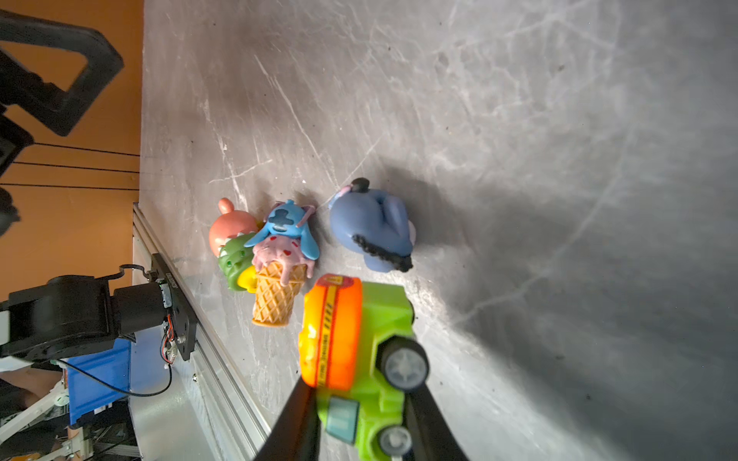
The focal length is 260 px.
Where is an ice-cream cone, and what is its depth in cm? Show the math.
Pixel: (275, 296)
Endpoints: (256, 292), (296, 296)
Size in the image = √((296 - 256)² + (296 - 292)²) = 40 px
True size ≈ 2.5 cm
Depth = focal length · true size / size in the image = 260 · 2.5 / 40 = 16.2 cm
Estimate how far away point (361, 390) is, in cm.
7.3
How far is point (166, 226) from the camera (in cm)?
42.1
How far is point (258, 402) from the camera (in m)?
0.243
